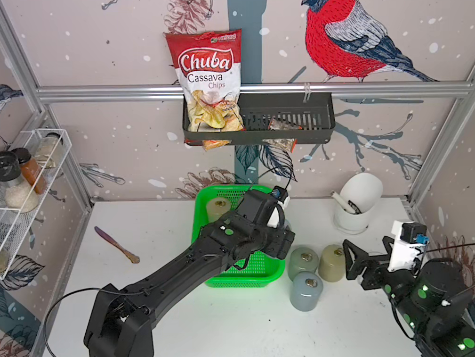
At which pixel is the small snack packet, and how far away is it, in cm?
(277, 125), 92.5 cm
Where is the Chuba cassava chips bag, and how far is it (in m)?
(210, 89), 0.851 m
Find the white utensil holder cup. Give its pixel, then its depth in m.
(366, 189), 1.077 m
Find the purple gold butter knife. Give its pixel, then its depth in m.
(104, 235), 1.130 m
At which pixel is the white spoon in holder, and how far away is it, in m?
(348, 208), 1.065 m
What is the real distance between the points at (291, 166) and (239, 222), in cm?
60.6
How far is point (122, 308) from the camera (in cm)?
51.3
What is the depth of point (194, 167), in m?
1.189
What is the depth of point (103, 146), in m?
1.119
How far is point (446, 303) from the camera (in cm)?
49.1
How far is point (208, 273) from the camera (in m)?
0.571
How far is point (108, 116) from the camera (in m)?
1.047
